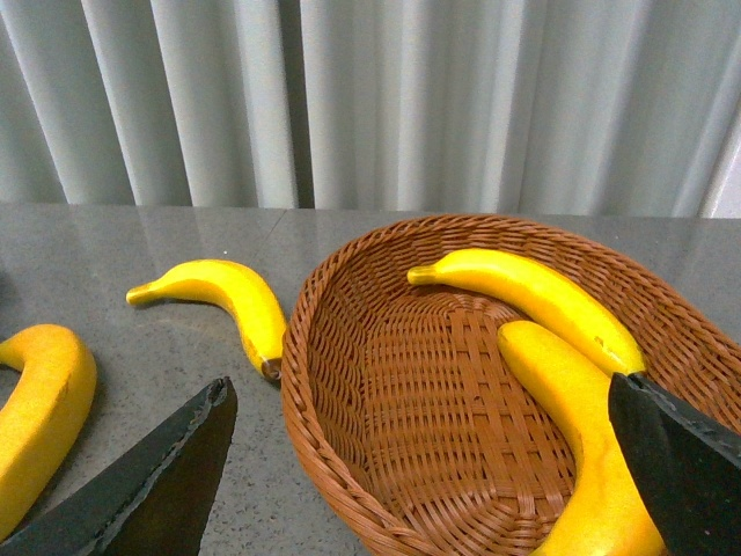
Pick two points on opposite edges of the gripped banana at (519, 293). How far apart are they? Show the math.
Physical span ≈ 16.4 cm
Opposite edges: (443, 258), (639, 349)
Span in the image = √((639 − 443)² + (349 − 258)²) = 216 px
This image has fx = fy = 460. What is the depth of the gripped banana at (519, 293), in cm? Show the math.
Depth = focal length × physical span / span in the image = 460 × 16.4 / 216 = 34.9 cm
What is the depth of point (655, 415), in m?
0.083
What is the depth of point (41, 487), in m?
0.246
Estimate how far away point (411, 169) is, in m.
0.607
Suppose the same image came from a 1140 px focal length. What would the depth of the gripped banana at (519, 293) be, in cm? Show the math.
Depth = focal length × physical span / span in the image = 1140 × 16.4 / 216 = 86.6 cm
